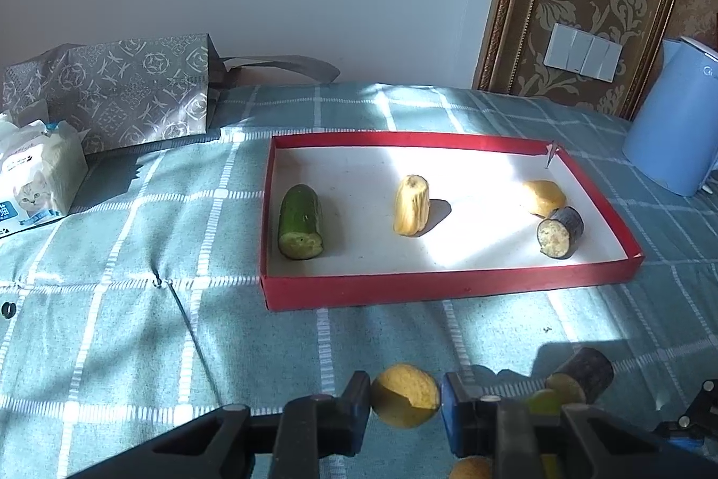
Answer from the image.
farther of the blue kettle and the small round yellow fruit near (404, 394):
The blue kettle.
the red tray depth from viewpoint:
32.6 centimeters.
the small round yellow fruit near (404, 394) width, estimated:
2.5 centimeters.
